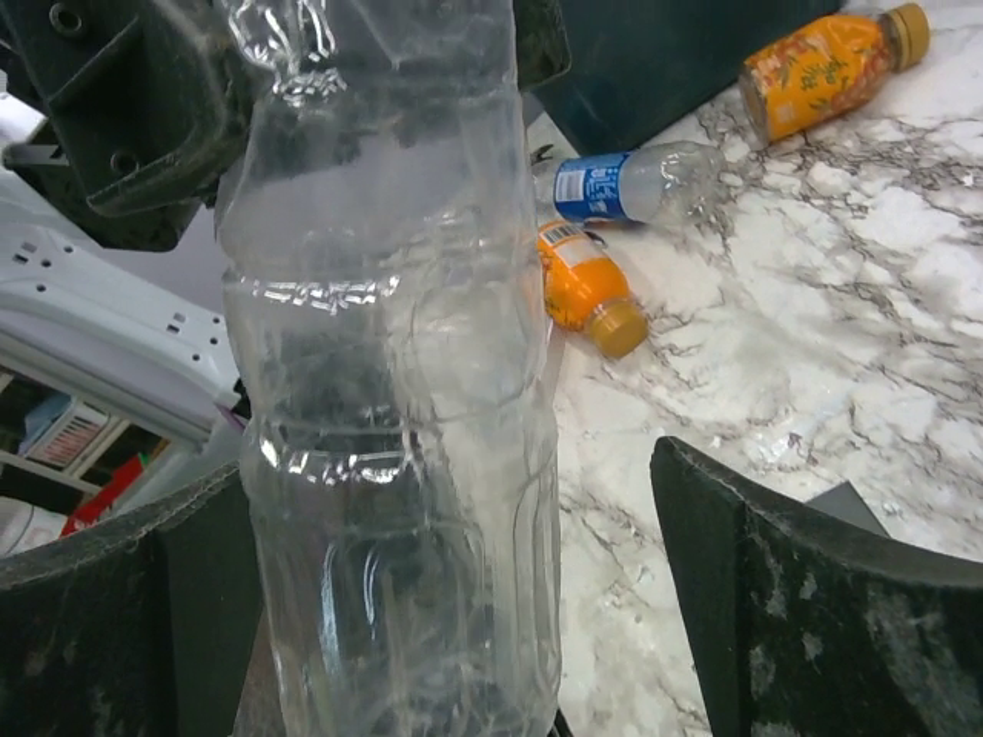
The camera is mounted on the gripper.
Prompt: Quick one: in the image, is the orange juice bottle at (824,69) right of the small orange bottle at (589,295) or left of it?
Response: right

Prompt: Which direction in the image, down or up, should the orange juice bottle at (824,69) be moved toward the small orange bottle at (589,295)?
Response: down

